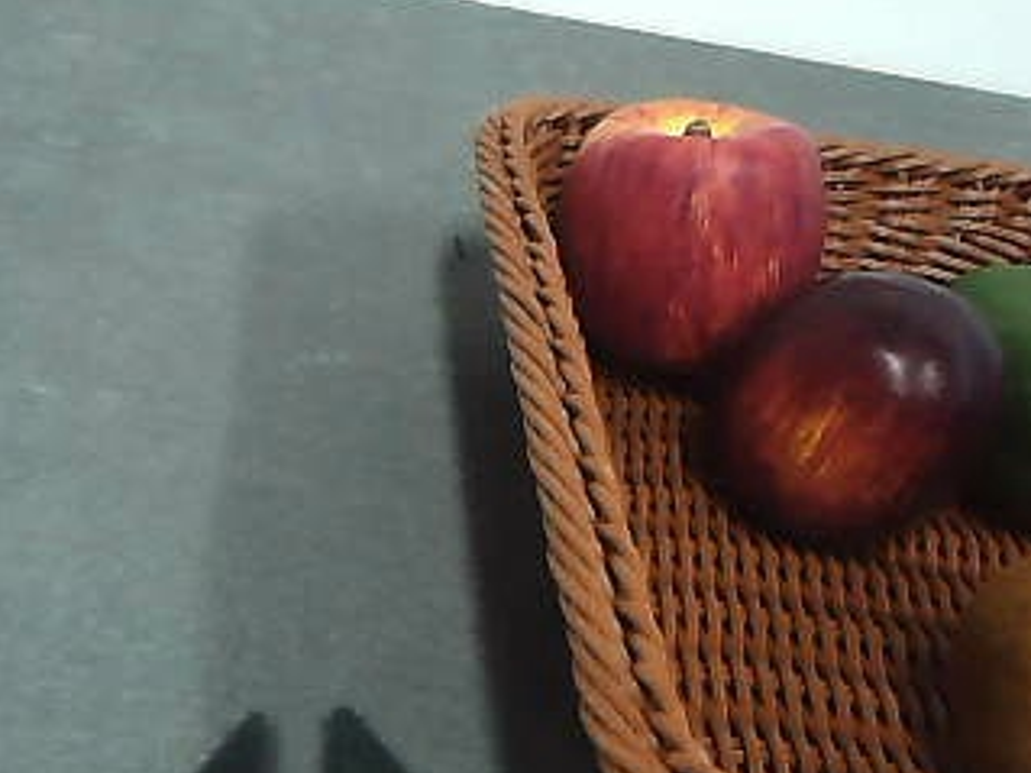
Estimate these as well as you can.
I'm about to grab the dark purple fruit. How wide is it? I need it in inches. About 2.7 in
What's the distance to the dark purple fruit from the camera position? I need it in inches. About 12.6 in
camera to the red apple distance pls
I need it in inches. About 14.4 in
